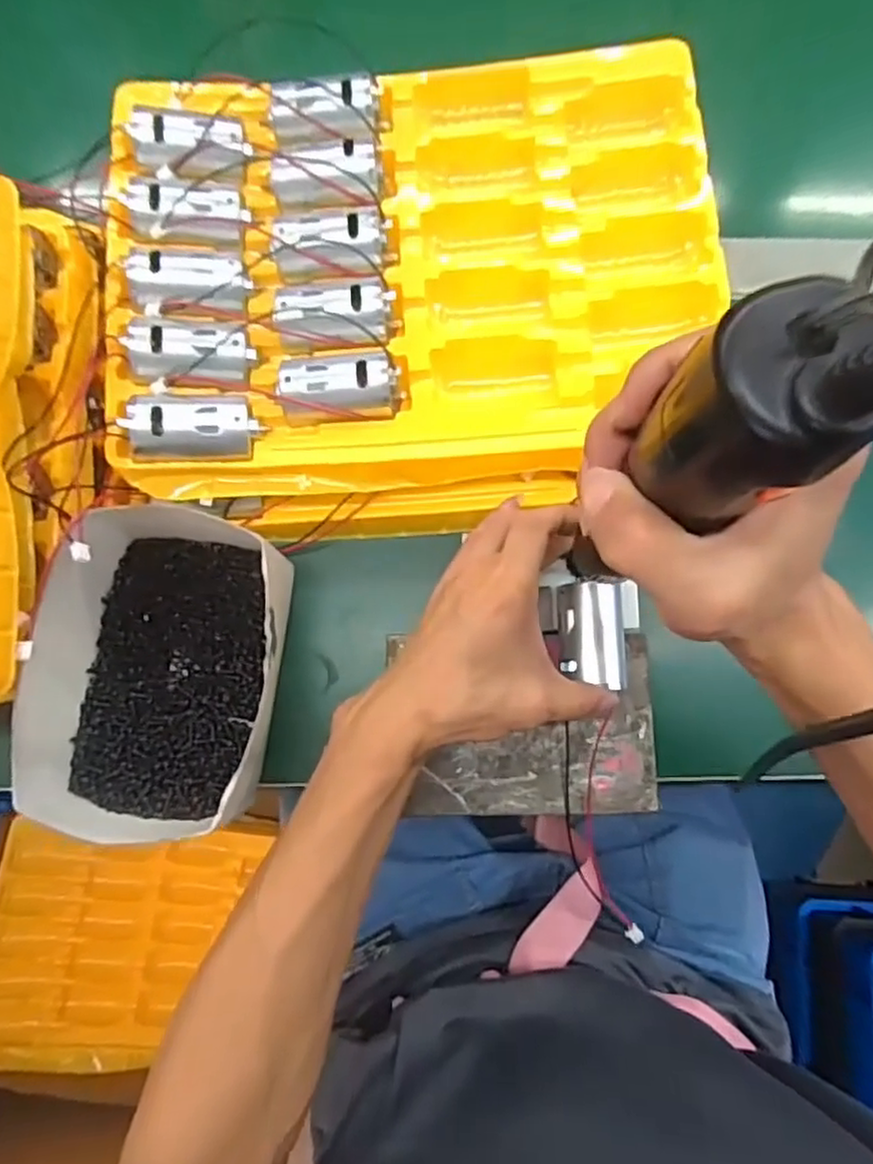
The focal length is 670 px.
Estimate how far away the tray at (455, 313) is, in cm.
36.9
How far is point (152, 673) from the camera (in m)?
0.307
